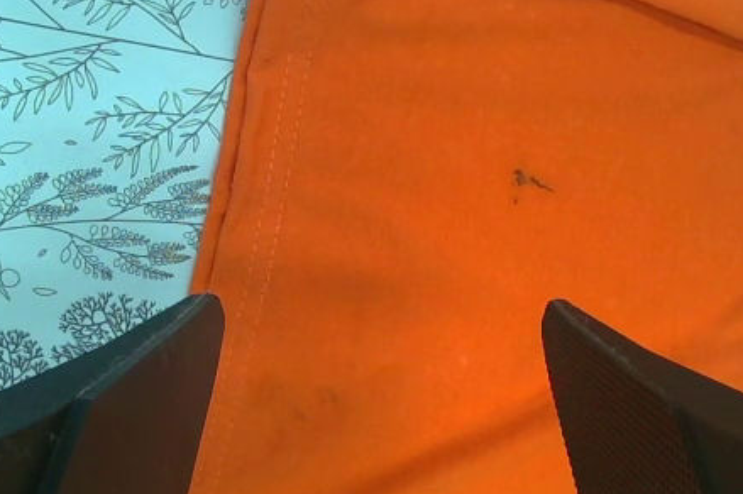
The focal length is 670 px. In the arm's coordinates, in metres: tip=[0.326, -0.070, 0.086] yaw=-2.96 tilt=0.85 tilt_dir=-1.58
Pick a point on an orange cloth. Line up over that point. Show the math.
Orange cloth: at (473, 137)
Spot straight below the gripper: (334, 278)
Error right in the image ~ 0.046 m
Error up in the image ~ 0.046 m
Image right, in the arm's axes = (cos(yaw), sin(yaw)) = (cos(-2.96), sin(-2.96)) = (-0.984, -0.181)
Image up, in the arm's axes = (-sin(yaw), cos(yaw)) = (0.181, -0.984)
Move = error right * image right + error up * image up = 0.046 * (-0.984, -0.181) + 0.046 * (0.181, -0.984) = (-0.037, -0.054) m
Goal = tip + move = (0.326, -0.070) + (-0.037, -0.054) = (0.289, -0.124) m
Distance to move = sqrt((-0.037)**2 + (-0.054)**2) = 0.065 m
Lined up before the move (within 0.02 m)? 0.065 >= 0.02, so no
